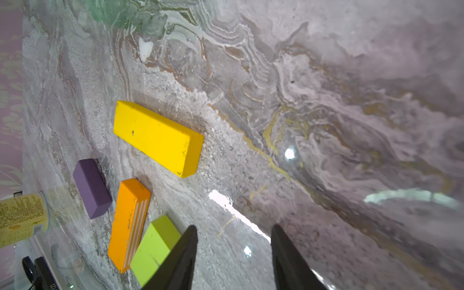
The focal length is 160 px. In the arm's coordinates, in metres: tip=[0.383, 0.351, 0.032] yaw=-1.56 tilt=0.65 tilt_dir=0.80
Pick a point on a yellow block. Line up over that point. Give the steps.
Yellow block: at (171, 143)
Where the gripper would land: (244, 222)
Error right in the picture: about -0.048 m
Error up in the picture: about 0.049 m
Picture right, in the arm's axes = (cos(yaw), sin(yaw)) = (cos(-1.56), sin(-1.56)) = (0.011, -1.000)
Picture up, in the arm's axes = (-sin(yaw), cos(yaw)) = (1.000, 0.011)
Move = error right * picture right + error up * picture up = -0.048 * (0.011, -1.000) + 0.049 * (1.000, 0.011) = (0.048, 0.049) m
Goal = tip + move = (0.383, 0.351) + (0.048, 0.049) = (0.431, 0.400) m
Distance to move = sqrt(0.048^2 + 0.049^2) = 0.069 m
Already lined up (within 0.02 m)? 0.069 >= 0.02, so no
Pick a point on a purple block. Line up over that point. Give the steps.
Purple block: at (90, 186)
Where the gripper would land: (244, 222)
Error right in the picture: about -0.185 m
Error up in the picture: about 0.000 m
Picture right, in the arm's axes = (cos(yaw), sin(yaw)) = (cos(-1.56), sin(-1.56)) = (0.011, -1.000)
Picture up, in the arm's axes = (-sin(yaw), cos(yaw)) = (1.000, 0.011)
Move = error right * picture right + error up * picture up = -0.185 * (0.011, -1.000) + 0.000 * (1.000, 0.011) = (-0.002, 0.185) m
Goal = tip + move = (0.383, 0.351) + (-0.002, 0.185) = (0.381, 0.536) m
Distance to move = sqrt((-0.002)^2 + 0.185^2) = 0.185 m
Already lined up (within 0.02 m)? 0.185 >= 0.02, so no
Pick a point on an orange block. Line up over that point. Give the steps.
Orange block: at (134, 195)
Where the gripper would land: (244, 222)
Error right in the picture: about -0.100 m
Error up in the picture: about 0.004 m
Picture right, in the arm's axes = (cos(yaw), sin(yaw)) = (cos(-1.56), sin(-1.56)) = (0.011, -1.000)
Picture up, in the arm's axes = (-sin(yaw), cos(yaw)) = (1.000, 0.011)
Move = error right * picture right + error up * picture up = -0.100 * (0.011, -1.000) + 0.004 * (1.000, 0.011) = (0.003, 0.100) m
Goal = tip + move = (0.383, 0.351) + (0.003, 0.100) = (0.386, 0.451) m
Distance to move = sqrt(0.003^2 + 0.100^2) = 0.100 m
Already lined up (within 0.02 m)? 0.100 >= 0.02, so no
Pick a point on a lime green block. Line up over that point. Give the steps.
Lime green block: at (162, 236)
Where the gripper would land: (244, 222)
Error right in the picture: about -0.065 m
Error up in the picture: about -0.021 m
Picture right, in the arm's axes = (cos(yaw), sin(yaw)) = (cos(-1.56), sin(-1.56)) = (0.011, -1.000)
Picture up, in the arm's axes = (-sin(yaw), cos(yaw)) = (1.000, 0.011)
Move = error right * picture right + error up * picture up = -0.065 * (0.011, -1.000) + (-0.021) * (1.000, 0.011) = (-0.022, 0.065) m
Goal = tip + move = (0.383, 0.351) + (-0.022, 0.065) = (0.361, 0.416) m
Distance to move = sqrt((-0.022)^2 + 0.065^2) = 0.069 m
Already lined up (within 0.02 m)? 0.069 >= 0.02, so no
